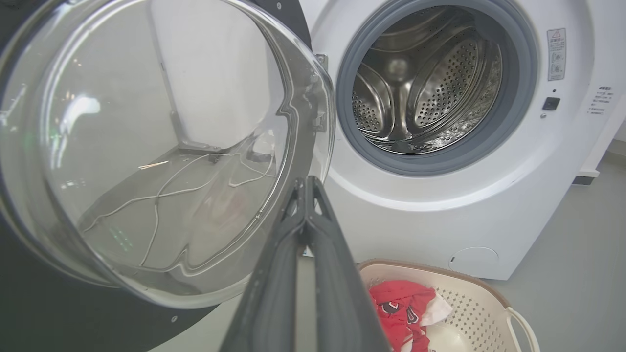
which is deeper the point at (394,329) or the point at (503,233)
Answer in JSON.
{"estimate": "point at (503,233)"}

Estimate how far from the lens the point at (348,171) is. (Unit: centimetres) Answer in JSON.
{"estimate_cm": 53.7}

depth check: the point at (404,215) beyond the point at (483,152)? Answer in JSON.
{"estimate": true}

Of the two, the point at (410,296) and the point at (552,226), which one is farther back? Answer in JSON.
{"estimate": "point at (552,226)"}

If you stretched a string from the point at (503,233) straight to the point at (404,215), how long would it be (centimetres)? Answer in JSON.
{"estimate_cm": 22.7}

What distance is there between the point at (410,296) and the point at (348,171) (centimetres)? Answer in JSON.
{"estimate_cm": 27.8}

